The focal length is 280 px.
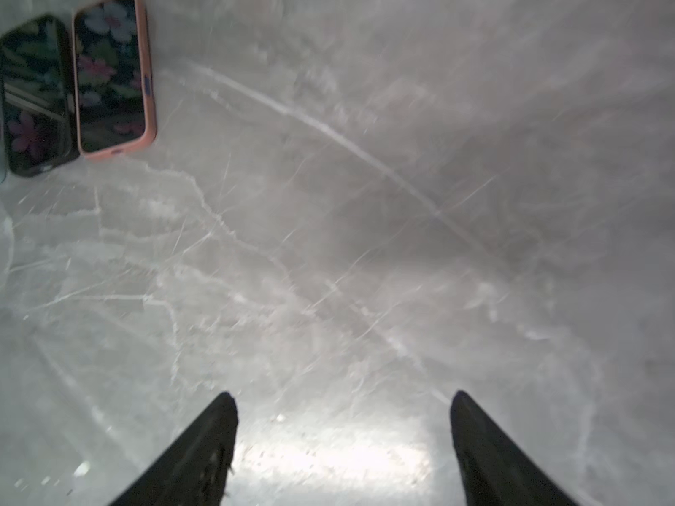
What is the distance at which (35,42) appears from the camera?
0.925ft

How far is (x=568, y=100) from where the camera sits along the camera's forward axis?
0.210 metres

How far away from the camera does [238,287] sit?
0.236m

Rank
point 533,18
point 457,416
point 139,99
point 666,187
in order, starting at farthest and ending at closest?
point 139,99 > point 533,18 > point 666,187 > point 457,416

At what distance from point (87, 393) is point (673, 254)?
46.0 centimetres

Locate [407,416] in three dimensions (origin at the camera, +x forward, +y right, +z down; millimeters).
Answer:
(207, 51, 110)

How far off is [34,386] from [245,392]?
0.199m

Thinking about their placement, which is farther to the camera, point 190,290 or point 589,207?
point 190,290

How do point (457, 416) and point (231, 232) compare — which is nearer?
point (457, 416)

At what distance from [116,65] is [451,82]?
307 millimetres

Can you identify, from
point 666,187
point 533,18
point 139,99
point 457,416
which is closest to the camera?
point 457,416

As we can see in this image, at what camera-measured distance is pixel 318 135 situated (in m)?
0.238

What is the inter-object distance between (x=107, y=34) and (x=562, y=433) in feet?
1.609

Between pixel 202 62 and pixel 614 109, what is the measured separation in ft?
1.127

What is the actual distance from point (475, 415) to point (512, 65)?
249mm

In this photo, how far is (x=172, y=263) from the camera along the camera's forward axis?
247mm

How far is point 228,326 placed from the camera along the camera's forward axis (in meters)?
0.234

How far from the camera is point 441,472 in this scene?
0.656 ft

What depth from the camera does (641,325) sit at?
0.190m

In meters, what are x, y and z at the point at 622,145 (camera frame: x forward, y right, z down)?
(0.201, 0.207, -0.073)

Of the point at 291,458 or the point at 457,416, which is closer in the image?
the point at 457,416

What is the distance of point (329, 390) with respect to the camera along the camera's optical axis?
0.711 feet

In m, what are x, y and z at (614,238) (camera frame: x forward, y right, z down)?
(0.197, 0.194, -0.010)
